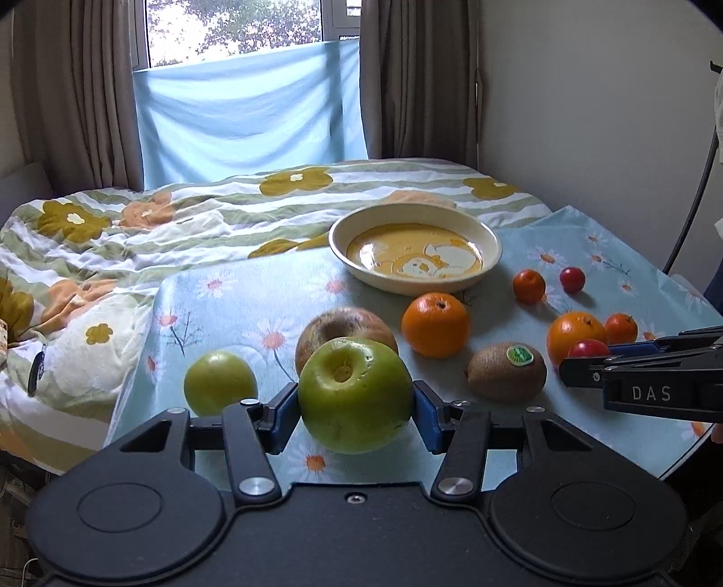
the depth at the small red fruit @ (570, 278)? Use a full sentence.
Relative to the camera, the small red fruit @ (570, 278) sits at a depth of 13.1 inches.
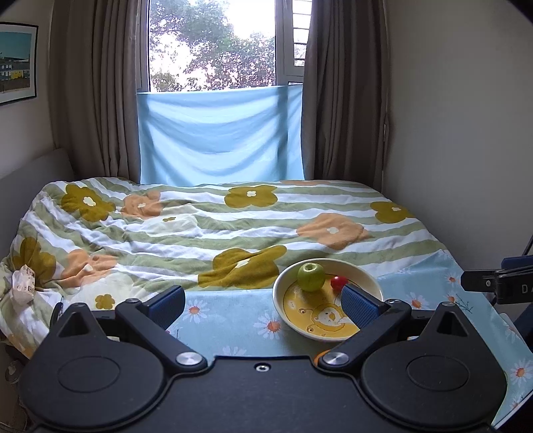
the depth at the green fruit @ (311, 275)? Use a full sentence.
Relative to the camera, the green fruit @ (311, 275) sits at a depth of 16.9 inches.
